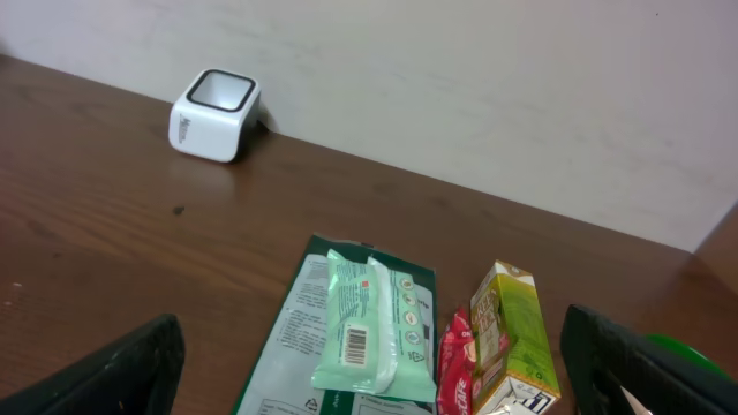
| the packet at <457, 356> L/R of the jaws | right |
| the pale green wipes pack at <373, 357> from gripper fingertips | 17.5 cm |
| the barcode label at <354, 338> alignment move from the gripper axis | left by 0.9 cm, down by 12.2 cm |
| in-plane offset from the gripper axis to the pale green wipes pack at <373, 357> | right by 0.4 cm, down by 12.9 cm |
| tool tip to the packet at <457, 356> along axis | 15.0 cm |
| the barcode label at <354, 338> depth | 26.2 cm |
